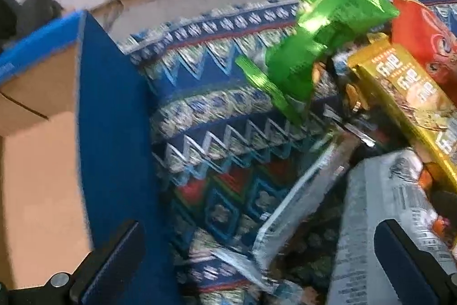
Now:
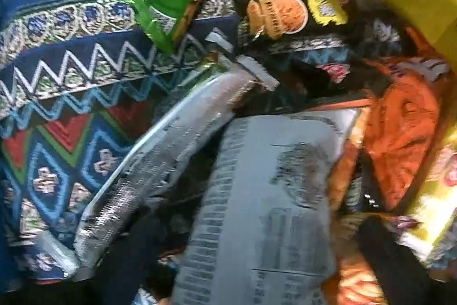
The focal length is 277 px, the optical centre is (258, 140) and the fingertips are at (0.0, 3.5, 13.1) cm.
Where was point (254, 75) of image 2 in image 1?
[358, 137]
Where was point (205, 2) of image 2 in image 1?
[315, 86]
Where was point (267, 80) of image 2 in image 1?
[366, 139]
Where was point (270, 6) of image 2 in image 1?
[361, 87]
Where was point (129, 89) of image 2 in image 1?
[276, 151]
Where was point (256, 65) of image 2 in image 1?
[358, 130]
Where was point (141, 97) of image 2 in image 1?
[285, 156]
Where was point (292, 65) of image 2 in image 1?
[379, 125]
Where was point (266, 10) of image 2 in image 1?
[359, 90]
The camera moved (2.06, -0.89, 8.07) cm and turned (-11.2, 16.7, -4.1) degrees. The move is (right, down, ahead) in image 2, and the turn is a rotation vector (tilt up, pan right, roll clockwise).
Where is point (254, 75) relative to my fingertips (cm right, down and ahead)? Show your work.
In image 1: (358, 137)
Lens distortion: too large to triangulate
Depth ≈ 14.6 cm
Right of the camera = (x − centre x) × depth ÷ focal length = (254 − 258) × 14.6 ÷ 277 = -0.2 cm
Down from the camera = (y − centre y) × depth ÷ focal length = (75 − 140) × 14.6 ÷ 277 = -3.4 cm
Offset = (right, down, depth) − fingertips = (-0.2, -3.4, 14.6) − (0.0, 3.5, 13.1) = (-0.2, -6.9, 1.5) cm
Between the fingers? no
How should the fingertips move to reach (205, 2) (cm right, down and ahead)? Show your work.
In image 1: (315, 86)
Lens distortion: too large to triangulate
Depth ≈ 15.8 cm
Right of the camera ≈ -3.4 cm
Down from the camera ≈ -8.8 cm
Offset = (right, down, depth) − fingertips = (-3.4, -8.8, 15.8) − (0.0, 3.5, 13.1) = (-3.4, -12.3, 2.7) cm
Between the fingers? no
